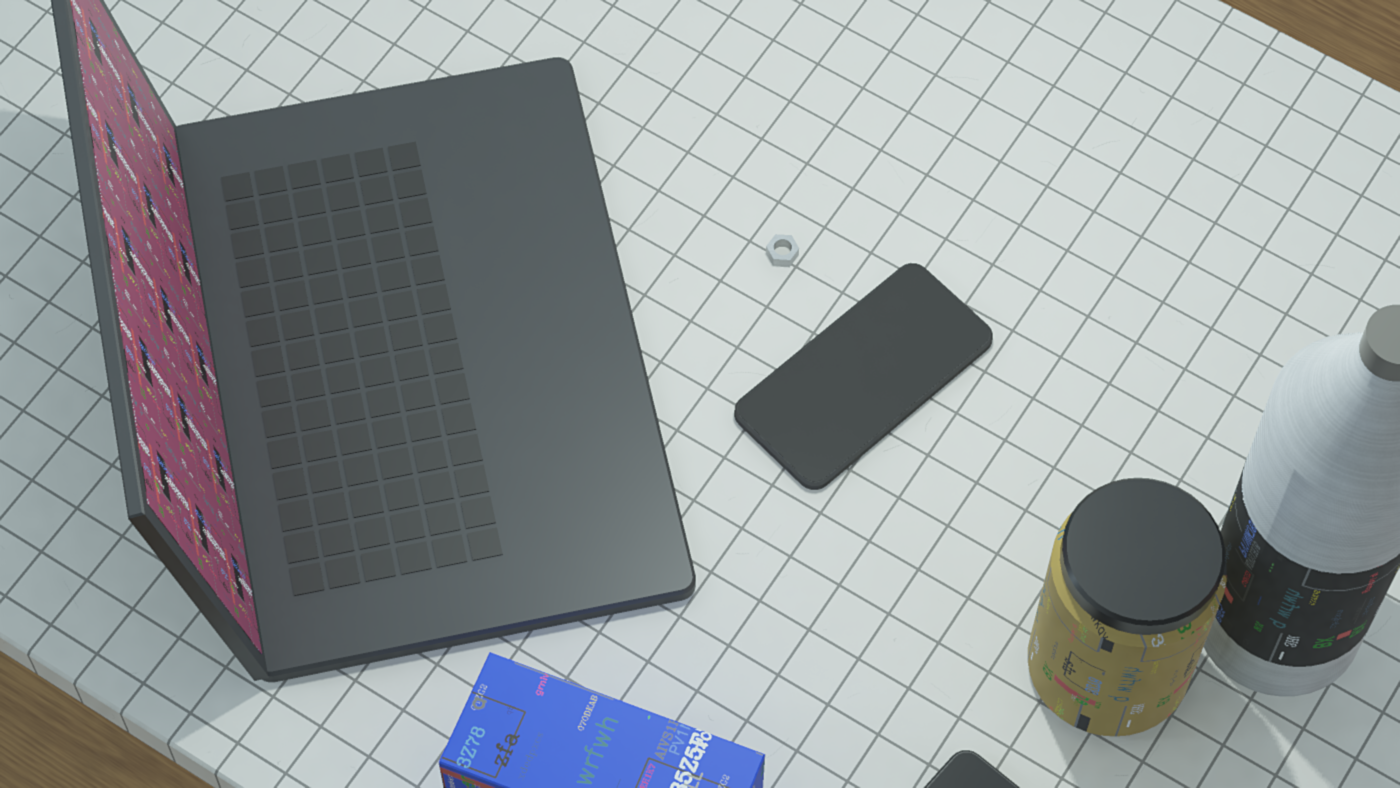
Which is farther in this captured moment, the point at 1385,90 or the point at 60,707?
the point at 60,707

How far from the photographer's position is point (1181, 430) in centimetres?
167.8

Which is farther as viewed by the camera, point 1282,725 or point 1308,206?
point 1308,206

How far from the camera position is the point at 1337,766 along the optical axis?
1.588m

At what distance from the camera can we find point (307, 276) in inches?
67.16

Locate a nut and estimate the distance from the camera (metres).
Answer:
[782, 242], 1.726 metres

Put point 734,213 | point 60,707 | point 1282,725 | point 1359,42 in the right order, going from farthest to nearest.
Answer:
point 1359,42
point 60,707
point 734,213
point 1282,725

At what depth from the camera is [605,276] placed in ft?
5.600

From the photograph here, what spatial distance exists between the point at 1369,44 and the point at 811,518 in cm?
115.3

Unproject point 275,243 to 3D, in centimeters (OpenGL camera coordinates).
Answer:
(-23.6, 8.4, -171.4)

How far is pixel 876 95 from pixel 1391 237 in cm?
30.2

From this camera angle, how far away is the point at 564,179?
1.736 meters

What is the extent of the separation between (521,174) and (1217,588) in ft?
1.591

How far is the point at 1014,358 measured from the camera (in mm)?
1698

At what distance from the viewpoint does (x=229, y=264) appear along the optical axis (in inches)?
67.29

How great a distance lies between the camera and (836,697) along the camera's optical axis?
1.604 m

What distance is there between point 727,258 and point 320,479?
26.2 centimetres

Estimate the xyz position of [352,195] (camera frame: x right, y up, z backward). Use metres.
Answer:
(-0.195, 0.111, -1.729)

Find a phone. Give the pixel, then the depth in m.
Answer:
(863, 376), 1.683 m
